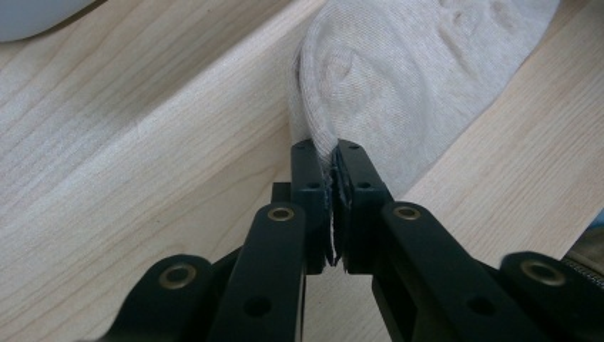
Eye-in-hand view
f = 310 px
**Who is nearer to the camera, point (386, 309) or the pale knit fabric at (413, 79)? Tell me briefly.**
point (386, 309)

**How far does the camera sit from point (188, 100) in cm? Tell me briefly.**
The depth is 12.5 cm.

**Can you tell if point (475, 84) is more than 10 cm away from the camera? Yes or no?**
Yes.

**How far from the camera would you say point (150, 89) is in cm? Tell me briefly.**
12.2 cm or so.

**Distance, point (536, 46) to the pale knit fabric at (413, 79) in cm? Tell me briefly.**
It comes to 7.9 cm.

